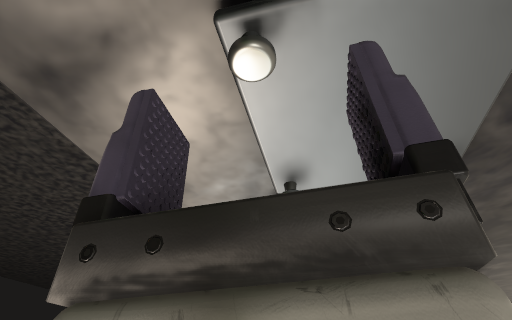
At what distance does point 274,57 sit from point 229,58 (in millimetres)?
23

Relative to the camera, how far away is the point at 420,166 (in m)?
0.071

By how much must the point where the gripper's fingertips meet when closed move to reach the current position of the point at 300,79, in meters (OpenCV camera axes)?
(0.029, -0.027, 0.061)

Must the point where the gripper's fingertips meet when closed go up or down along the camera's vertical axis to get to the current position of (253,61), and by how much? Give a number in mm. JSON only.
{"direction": "up", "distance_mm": 26}

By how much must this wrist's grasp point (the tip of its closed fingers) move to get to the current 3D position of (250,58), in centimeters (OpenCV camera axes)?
(-0.3, -2.7, 2.2)

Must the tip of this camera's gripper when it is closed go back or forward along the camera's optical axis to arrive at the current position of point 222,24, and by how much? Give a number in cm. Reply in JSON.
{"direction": "forward", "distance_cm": 2.9}

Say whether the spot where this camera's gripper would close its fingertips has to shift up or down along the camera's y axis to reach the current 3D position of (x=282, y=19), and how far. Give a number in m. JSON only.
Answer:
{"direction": "up", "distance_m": 0.050}

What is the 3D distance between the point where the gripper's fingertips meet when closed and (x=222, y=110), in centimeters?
10.2

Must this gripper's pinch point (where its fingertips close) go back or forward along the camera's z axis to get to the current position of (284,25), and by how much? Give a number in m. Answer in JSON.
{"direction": "forward", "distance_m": 0.031}

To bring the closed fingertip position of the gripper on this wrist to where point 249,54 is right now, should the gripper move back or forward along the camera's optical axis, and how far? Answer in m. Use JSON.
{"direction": "forward", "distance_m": 0.020}

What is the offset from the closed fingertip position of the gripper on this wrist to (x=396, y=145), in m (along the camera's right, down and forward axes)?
(0.037, 0.022, -0.051)

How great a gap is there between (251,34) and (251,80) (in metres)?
0.025

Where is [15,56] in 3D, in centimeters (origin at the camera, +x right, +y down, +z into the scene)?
(-15.1, -6.5, 18.3)

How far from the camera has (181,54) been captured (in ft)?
0.609

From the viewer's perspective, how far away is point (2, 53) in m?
0.181

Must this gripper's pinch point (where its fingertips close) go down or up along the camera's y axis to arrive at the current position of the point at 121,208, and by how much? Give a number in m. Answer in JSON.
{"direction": "down", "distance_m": 0.041}

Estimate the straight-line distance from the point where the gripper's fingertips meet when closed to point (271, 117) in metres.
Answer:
0.089

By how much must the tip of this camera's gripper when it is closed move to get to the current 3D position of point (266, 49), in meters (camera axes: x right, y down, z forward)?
(0.005, -0.030, 0.019)

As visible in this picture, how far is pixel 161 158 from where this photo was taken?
4.60 inches

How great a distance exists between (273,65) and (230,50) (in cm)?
2.4
